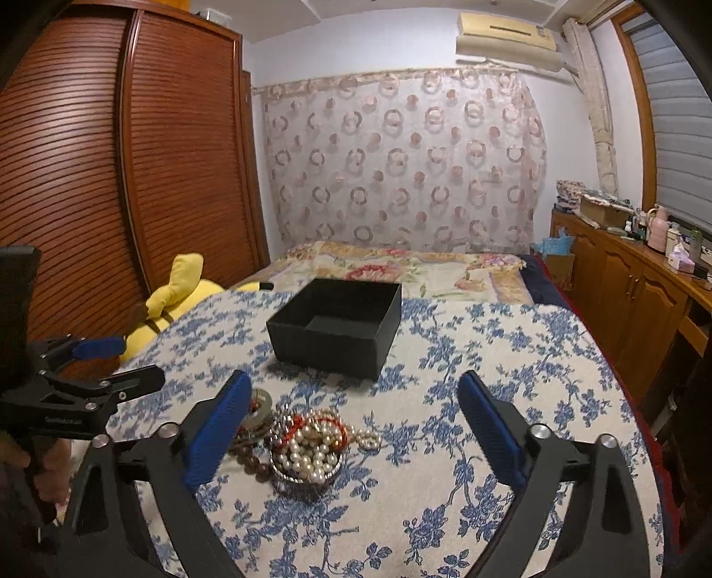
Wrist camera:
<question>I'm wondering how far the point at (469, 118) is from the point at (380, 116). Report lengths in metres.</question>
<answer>0.691 metres</answer>
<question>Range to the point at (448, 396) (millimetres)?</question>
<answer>247 millimetres</answer>
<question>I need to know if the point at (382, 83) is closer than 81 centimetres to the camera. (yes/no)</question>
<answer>no</answer>
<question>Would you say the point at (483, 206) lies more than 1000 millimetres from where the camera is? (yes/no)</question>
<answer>yes</answer>
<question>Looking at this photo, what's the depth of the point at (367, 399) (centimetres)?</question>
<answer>25.8 centimetres</answer>
